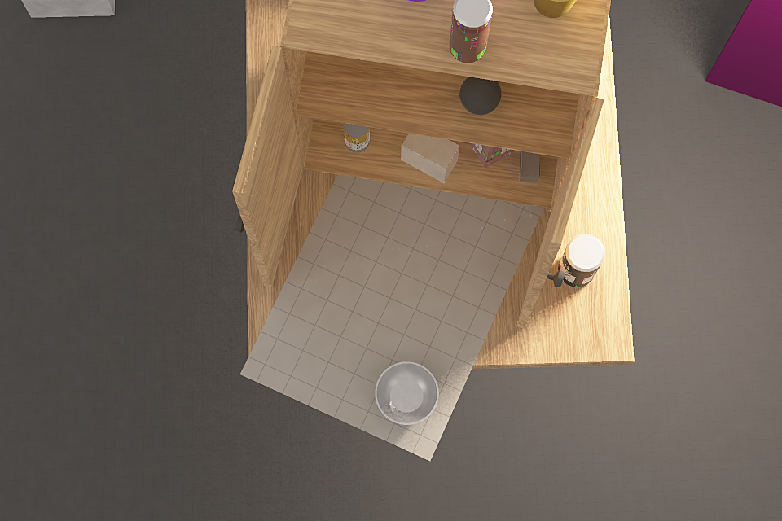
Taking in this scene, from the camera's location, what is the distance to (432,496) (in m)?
3.314

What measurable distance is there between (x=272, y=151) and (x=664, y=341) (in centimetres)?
145.6

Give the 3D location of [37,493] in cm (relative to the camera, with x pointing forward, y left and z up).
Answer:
(331.1, 79.2, -52.2)

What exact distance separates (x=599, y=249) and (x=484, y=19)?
642 millimetres

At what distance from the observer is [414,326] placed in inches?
101.81

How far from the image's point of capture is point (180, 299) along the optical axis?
3424 millimetres

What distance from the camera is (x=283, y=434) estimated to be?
3.347 meters

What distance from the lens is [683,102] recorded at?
355.2cm

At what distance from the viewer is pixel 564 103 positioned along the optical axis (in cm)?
238.8

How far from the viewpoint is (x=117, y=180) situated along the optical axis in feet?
11.471

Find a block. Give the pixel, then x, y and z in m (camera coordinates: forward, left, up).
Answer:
[529,167], at (2.624, -0.246, 0.165)

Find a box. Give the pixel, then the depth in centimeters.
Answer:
[430,155], 257.4 centimeters

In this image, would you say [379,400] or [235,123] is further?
[235,123]

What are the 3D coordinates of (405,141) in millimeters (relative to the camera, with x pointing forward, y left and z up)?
(2580, -25, 208)

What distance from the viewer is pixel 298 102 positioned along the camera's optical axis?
238.6cm

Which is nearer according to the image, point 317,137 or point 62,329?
point 317,137

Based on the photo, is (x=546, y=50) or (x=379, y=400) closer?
(x=546, y=50)

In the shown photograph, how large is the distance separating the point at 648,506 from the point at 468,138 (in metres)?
1.281

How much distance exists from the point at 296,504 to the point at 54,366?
0.637 meters
